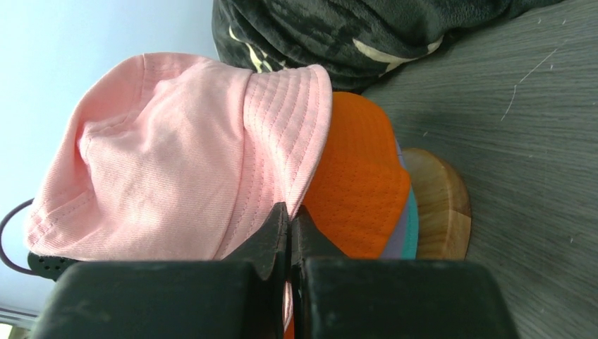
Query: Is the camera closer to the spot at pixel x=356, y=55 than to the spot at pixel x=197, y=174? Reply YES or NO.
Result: NO
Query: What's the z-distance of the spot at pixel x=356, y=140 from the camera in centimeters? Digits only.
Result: 17.2
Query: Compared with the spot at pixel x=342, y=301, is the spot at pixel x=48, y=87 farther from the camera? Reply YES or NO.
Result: YES
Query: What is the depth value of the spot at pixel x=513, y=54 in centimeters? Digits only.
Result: 24.0
